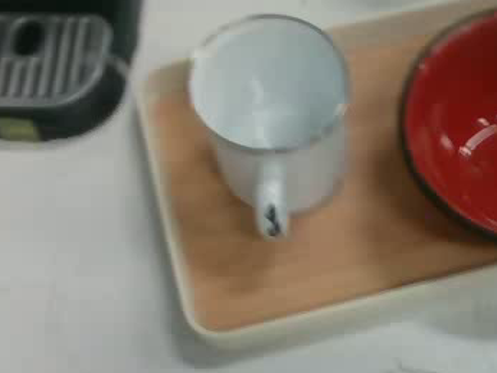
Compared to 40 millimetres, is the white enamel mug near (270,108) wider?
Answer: Yep
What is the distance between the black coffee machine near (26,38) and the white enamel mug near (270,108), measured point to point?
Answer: 17.3 centimetres
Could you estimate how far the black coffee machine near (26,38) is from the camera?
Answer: 53.8 centimetres
